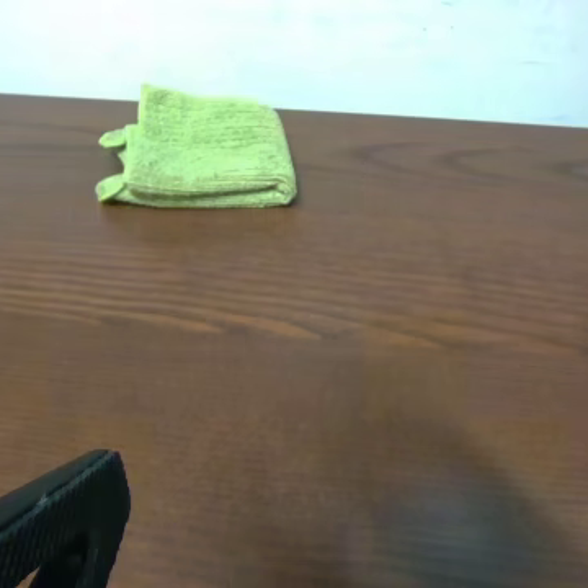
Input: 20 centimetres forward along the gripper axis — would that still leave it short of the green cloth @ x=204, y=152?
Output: Yes
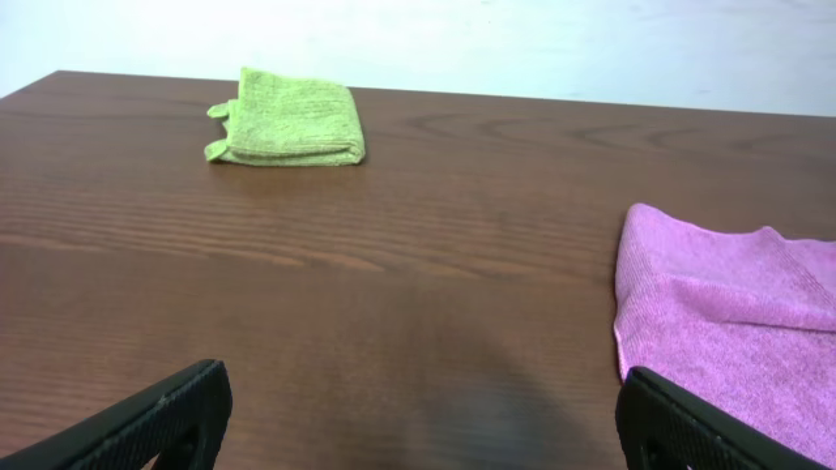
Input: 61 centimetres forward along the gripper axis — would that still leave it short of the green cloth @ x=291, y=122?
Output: No
